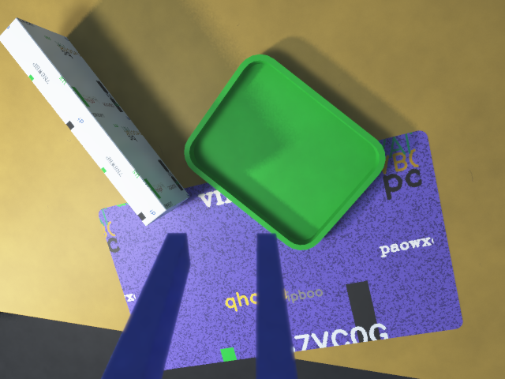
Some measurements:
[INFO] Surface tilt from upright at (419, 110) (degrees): 90
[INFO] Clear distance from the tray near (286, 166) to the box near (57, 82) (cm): 2.9
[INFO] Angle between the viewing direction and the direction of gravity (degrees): 13
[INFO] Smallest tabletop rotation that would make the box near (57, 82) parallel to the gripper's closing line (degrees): 52
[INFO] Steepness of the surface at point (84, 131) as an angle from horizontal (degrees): 0
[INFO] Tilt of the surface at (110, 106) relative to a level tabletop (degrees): 90
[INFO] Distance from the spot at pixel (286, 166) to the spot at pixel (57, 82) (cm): 25.6
